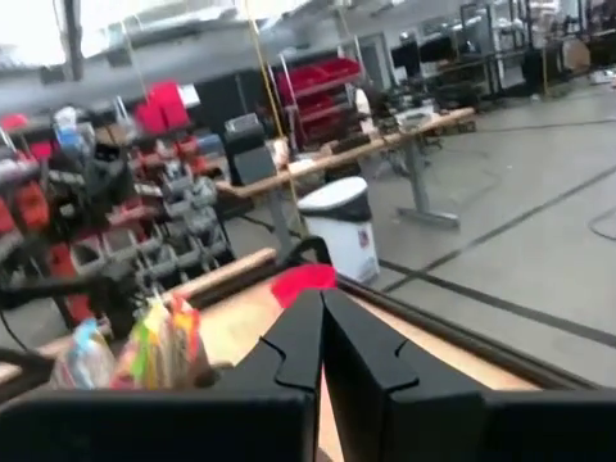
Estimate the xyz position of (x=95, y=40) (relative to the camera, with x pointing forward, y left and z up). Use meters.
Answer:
(4.050, 2.158, 1.937)

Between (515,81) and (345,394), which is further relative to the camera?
(515,81)

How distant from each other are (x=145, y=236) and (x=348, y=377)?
2.441 metres

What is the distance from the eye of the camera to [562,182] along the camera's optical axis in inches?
129.46

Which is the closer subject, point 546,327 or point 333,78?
point 546,327

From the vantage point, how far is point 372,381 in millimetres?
65

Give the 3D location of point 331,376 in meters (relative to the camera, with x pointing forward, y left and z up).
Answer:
(0.090, -0.005, -0.031)

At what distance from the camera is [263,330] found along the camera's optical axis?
0.692 metres

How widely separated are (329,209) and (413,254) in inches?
32.86

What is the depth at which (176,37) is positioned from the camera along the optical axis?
434.2 centimetres

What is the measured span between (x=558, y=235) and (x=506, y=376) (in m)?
2.442

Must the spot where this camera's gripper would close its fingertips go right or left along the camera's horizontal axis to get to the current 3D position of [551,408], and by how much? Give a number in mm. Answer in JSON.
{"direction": "right", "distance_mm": 18}

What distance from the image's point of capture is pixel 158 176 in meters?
2.308

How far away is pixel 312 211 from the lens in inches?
94.41

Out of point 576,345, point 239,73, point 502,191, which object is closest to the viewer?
point 576,345

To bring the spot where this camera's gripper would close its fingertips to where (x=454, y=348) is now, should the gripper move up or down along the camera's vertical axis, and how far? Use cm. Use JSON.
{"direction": "down", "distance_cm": 12.6}

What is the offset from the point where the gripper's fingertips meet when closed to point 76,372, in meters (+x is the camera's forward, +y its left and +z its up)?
(0.380, 0.289, -0.156)

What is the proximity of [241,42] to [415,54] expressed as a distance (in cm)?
204.3

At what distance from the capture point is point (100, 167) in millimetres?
648

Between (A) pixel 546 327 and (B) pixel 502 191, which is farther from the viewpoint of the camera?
(B) pixel 502 191

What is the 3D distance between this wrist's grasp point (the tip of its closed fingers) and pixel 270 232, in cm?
385.6

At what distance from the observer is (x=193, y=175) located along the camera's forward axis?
2381 mm

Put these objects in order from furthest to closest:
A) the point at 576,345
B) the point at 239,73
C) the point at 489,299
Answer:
the point at 239,73 > the point at 489,299 > the point at 576,345

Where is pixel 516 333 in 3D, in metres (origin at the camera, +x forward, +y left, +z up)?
(1.839, -0.891, -0.438)

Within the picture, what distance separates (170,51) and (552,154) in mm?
3958

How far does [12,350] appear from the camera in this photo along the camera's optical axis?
0.673 meters

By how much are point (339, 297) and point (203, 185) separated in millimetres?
2407
